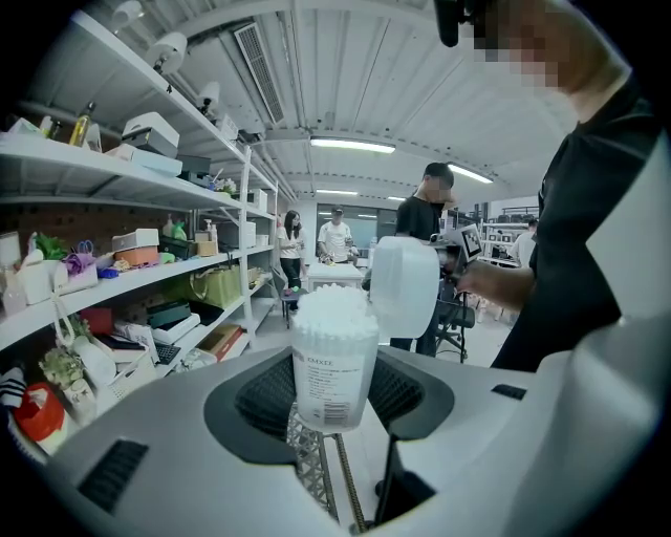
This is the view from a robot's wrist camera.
(1) Do you think the point at (470,262) or the point at (402,173) is closer to the camera?
Solution: the point at (470,262)
(2) Estimate the distance from the camera to the point at (285,240).
Solution: 2.18 metres
(3) Tell me how far into the scene the point at (219,339) sits, measured from the camera.
Solution: 1.14 metres
(4) Say the depth of the point at (435,148).
Solution: 2.04 metres
(5) Along the viewing direction, how far away is the point at (391,196)?
Solution: 4.65 metres
(6) Check whether the distance from the camera to the point at (235,167) exceeds 2 metres. (yes/no)
Solution: no
(7) How far apart, point to point, are the point at (285,240) and the point at (235,167)?
Solution: 1.15 metres
